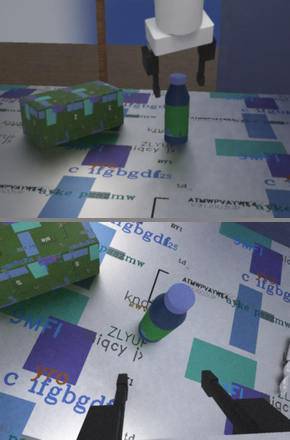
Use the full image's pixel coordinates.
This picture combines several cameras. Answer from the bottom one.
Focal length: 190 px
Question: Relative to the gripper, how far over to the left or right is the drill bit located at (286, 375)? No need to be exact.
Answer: My estimate is 24 cm to the right.

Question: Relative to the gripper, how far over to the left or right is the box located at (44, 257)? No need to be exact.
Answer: My estimate is 13 cm to the left.

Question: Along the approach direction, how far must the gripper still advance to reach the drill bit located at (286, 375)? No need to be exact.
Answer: Close to 15 cm.

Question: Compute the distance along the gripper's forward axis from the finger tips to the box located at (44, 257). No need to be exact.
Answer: Looks like 9 cm.

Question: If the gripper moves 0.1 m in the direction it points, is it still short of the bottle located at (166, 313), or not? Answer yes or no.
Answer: no

